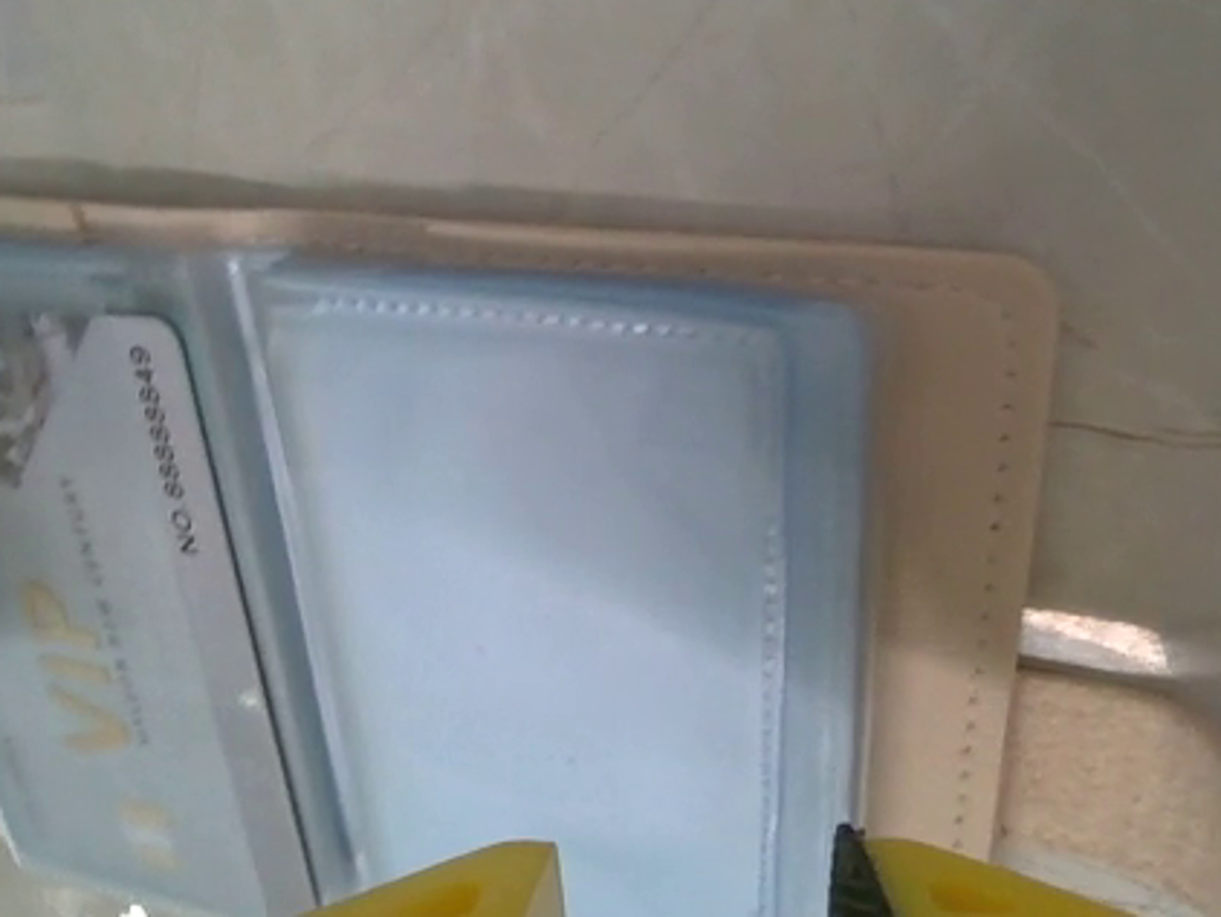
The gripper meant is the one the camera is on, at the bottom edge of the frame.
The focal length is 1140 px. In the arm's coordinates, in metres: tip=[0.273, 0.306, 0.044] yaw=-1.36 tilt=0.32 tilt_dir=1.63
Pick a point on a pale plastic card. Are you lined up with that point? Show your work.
Pale plastic card: pixel (76, 611)
Spot straight below the gripper: (789, 695)
Offset right in the image ~ -0.097 m
Offset up in the image ~ -0.007 m, after correcting for the viewing angle (in raw pixels, the point is above the landing spot)
Image right, in the arm's axes = (cos(yaw), sin(yaw)) = (cos(-1.36), sin(-1.36)) = (0.209, -0.978)
Image up, in the arm's axes = (-sin(yaw), cos(yaw)) = (0.978, 0.209)
Move = offset right * image right + offset up * image up = -0.097 * (0.209, -0.978) + (-0.007) * (0.978, 0.209) = (-0.027, 0.093) m
New position = tip + move = (0.273, 0.306) + (-0.027, 0.093) = (0.246, 0.399) m
Length of the move = sqrt((-0.027)**2 + 0.093**2) = 0.097 m
Lined up (within 0.02 m)? 0.097 >= 0.02, so no
